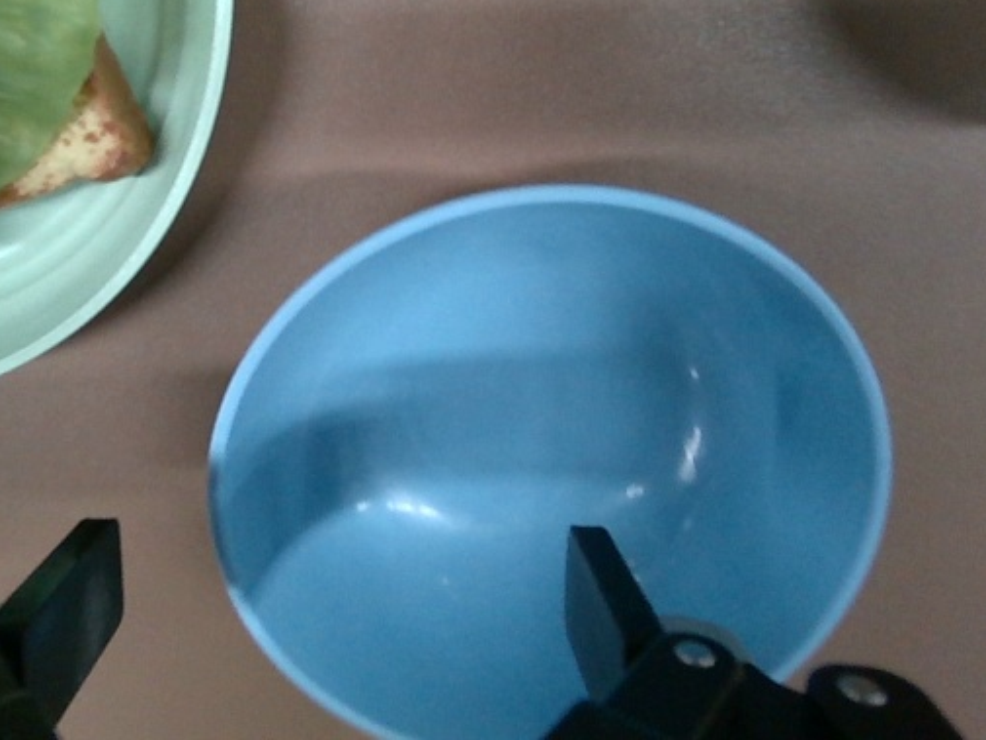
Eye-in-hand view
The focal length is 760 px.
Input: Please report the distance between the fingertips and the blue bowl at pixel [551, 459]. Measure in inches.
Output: 2.6 in
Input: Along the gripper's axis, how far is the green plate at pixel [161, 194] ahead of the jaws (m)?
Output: 0.010 m
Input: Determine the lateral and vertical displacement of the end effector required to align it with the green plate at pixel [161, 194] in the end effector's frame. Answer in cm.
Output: Left 4.1 cm / up 8.1 cm
